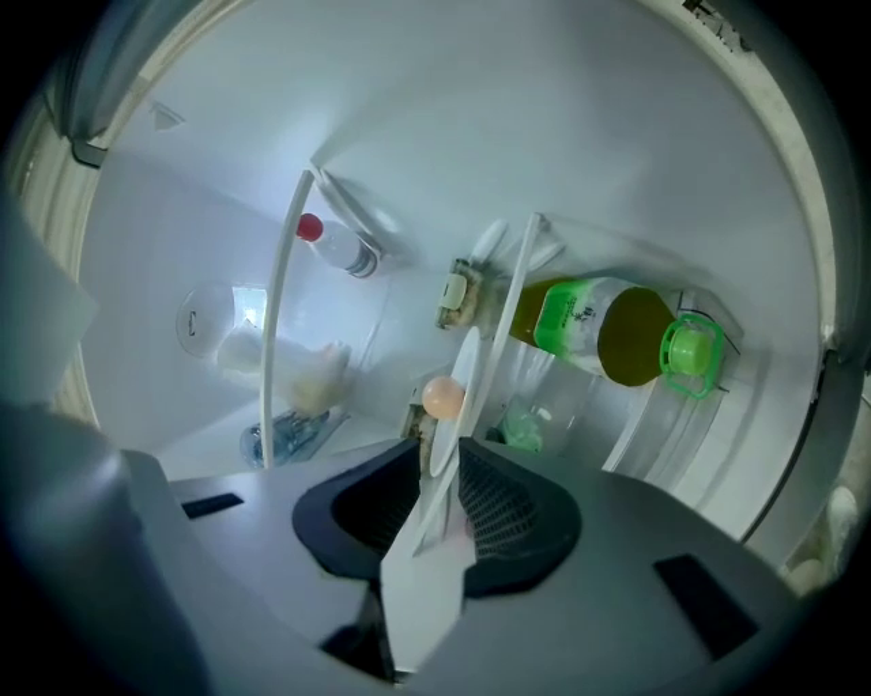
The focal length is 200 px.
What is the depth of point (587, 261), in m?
0.177
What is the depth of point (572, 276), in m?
0.224
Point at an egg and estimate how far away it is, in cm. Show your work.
Position in the image: (442, 398)
Edges: (434, 419), (450, 378)
Span in pixels = sqrt((450 - 434)^2 + (419 - 378)^2) = 44 px
Real span ≈ 4.3 cm
Depth = focal length * real span / span in pixels = 200 * 4.3 / 44 = 19.5 cm
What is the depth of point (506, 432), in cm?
35.4
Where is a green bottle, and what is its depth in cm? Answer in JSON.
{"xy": [599, 335], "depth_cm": 13.8}
